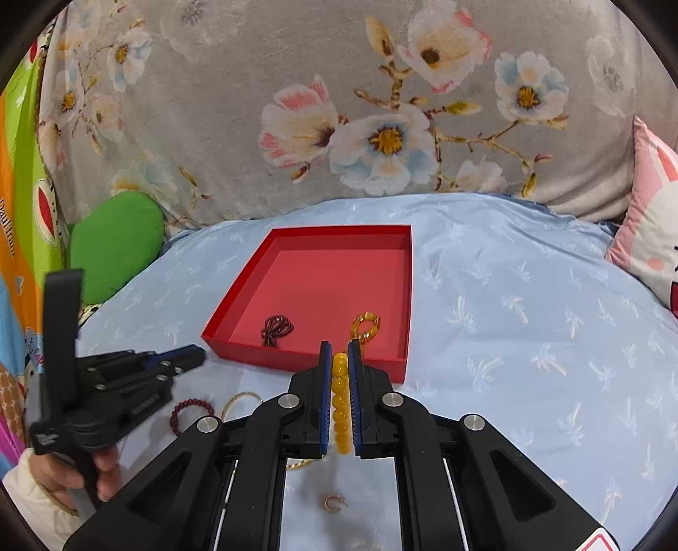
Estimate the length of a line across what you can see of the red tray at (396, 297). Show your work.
Physical size ≈ 24.9 cm
Edge pixels: (229, 288), (410, 305)
Size in the image = √((410 - 229)² + (305 - 288)²) = 182 px
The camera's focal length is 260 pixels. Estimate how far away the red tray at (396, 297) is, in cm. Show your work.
Depth = focal length · physical size / size in the image = 260 · 24.9 / 182 = 35.6 cm
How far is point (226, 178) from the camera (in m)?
0.54
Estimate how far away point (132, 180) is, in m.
0.55
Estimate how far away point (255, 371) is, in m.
0.29
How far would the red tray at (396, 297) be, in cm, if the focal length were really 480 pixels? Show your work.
Depth = focal length · physical size / size in the image = 480 · 24.9 / 182 = 65.7 cm
